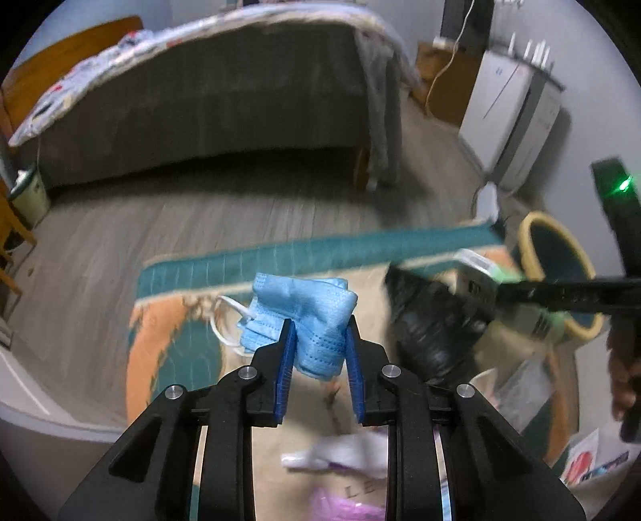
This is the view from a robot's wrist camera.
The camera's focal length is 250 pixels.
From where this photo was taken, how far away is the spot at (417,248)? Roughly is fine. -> I'd say 28 centimetres.
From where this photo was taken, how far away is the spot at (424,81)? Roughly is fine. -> I'd say 112 centimetres.
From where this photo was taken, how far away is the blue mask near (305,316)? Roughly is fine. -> I'd say 13 centimetres.
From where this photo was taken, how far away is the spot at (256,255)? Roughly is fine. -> I'd say 27 centimetres.
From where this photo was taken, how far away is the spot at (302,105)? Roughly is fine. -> I'd say 51 centimetres.
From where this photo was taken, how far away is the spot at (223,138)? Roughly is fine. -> I'd say 58 centimetres.
